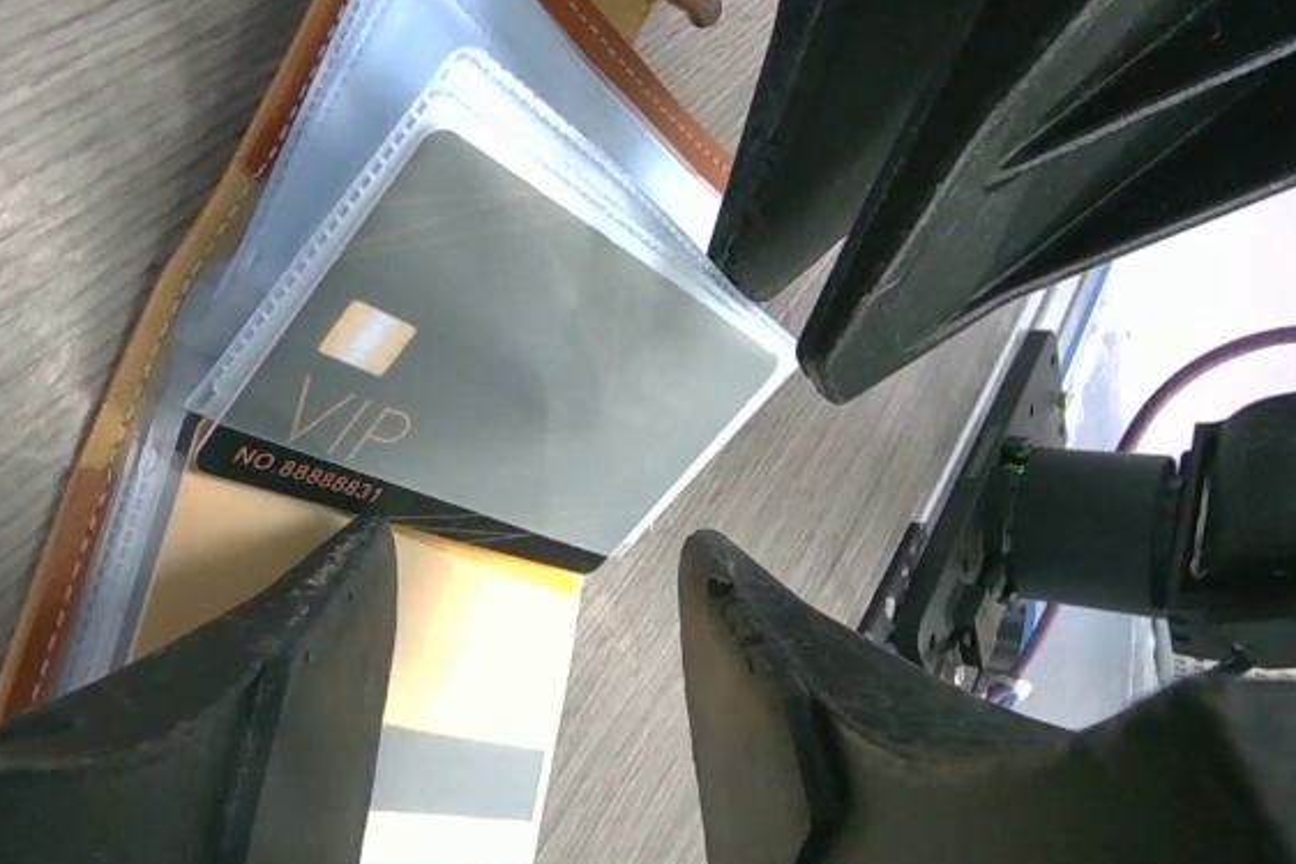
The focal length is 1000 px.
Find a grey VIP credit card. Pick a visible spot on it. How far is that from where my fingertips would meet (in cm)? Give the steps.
Where the fingertips would meet: at (531, 545), depth ≈ 14.9 cm
Grey VIP credit card: at (496, 372), depth ≈ 14.0 cm
Forward = object depth - fingertip depth = 14.0 - 14.9 = -0.9 cm
Right of the fingertips ≈ -0.5 cm
Down from the fingertips ≈ -2.5 cm
Total distance = √(forward² + right² + down²) = √((-0.9)² + (-0.5)² + (-2.5)²) = 2.7 cm
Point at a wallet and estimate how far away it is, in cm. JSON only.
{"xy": [342, 351], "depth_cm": 12.6}
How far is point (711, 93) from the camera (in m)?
0.234
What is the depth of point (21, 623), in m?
0.119
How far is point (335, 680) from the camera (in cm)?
10.6
